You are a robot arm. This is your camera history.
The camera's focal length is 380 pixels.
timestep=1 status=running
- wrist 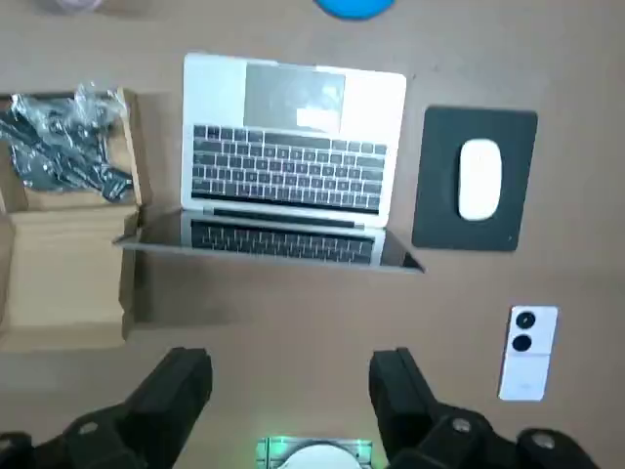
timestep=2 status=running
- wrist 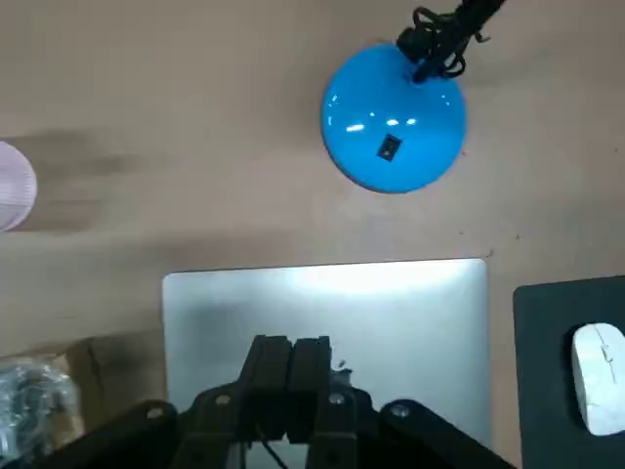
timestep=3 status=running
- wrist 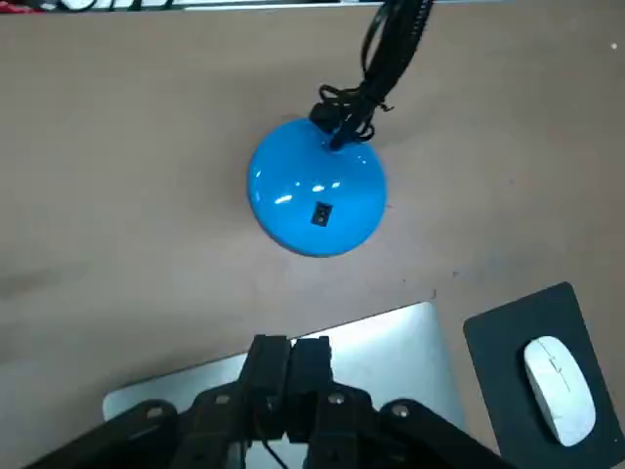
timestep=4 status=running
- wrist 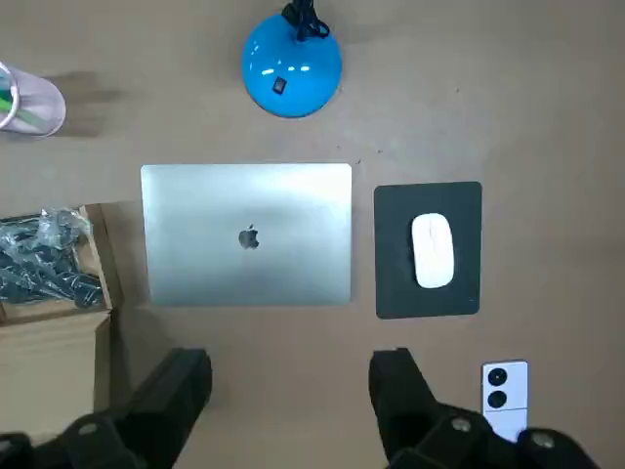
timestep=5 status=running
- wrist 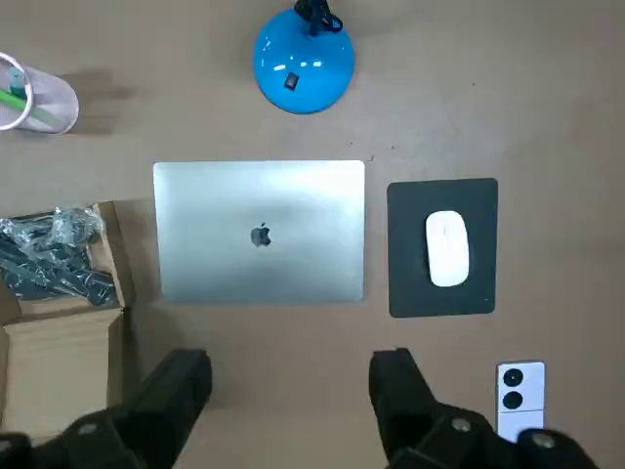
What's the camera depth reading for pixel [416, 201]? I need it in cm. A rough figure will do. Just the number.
55
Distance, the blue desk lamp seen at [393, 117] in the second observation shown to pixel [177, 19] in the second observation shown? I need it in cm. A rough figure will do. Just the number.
22
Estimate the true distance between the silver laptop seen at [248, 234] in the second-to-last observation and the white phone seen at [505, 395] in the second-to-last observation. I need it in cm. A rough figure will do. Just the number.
49
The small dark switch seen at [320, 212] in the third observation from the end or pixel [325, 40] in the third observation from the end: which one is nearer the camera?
small dark switch seen at [320, 212] in the third observation from the end
